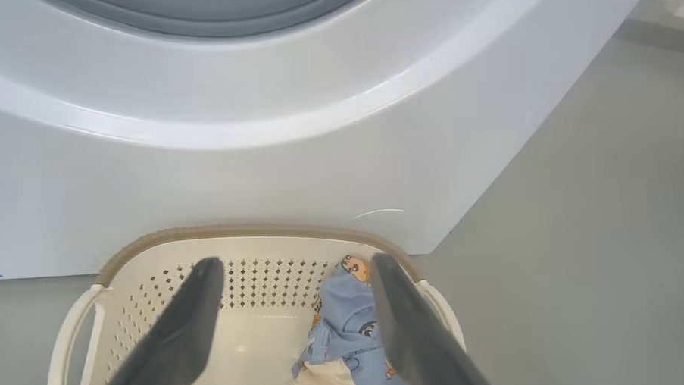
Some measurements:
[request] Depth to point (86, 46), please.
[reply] roughly 210 mm
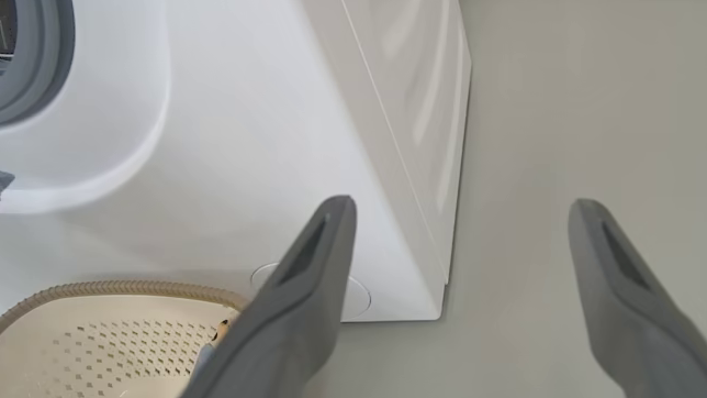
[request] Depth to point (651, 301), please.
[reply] roughly 81 mm
